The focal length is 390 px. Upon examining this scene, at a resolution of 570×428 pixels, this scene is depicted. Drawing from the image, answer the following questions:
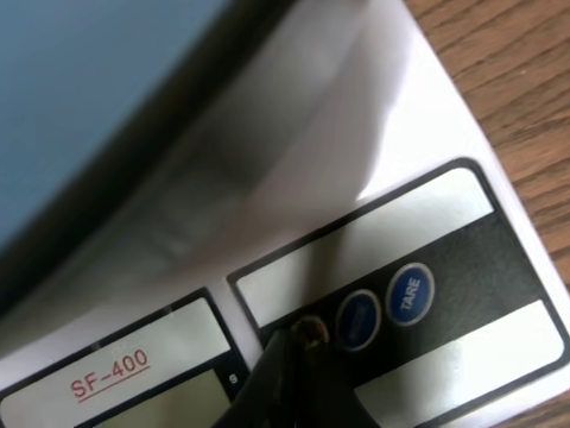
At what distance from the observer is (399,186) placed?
0.093 metres

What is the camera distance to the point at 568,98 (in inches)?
4.28

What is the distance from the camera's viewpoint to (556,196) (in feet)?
0.348

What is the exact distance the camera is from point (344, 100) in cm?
9.8

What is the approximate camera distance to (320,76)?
0.098 m

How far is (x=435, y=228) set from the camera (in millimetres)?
92

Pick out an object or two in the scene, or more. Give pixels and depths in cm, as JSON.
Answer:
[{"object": "small white square scale", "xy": [432, 226], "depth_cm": 9.2}]

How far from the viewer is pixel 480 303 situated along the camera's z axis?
0.090 metres

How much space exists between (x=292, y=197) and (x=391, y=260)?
29 millimetres

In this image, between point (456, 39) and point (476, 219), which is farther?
point (456, 39)

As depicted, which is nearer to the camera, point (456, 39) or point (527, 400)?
point (527, 400)

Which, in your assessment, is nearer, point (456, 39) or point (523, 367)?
point (523, 367)

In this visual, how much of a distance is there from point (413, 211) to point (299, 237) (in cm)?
2.9

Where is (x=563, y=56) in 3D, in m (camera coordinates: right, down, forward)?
(0.083, -0.047, 0.110)

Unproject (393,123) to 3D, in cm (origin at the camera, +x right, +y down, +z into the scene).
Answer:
(2.7, -2.3, 9.5)

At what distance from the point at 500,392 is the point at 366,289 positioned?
0.041 m

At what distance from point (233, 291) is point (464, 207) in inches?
2.39

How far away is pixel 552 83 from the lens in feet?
0.362
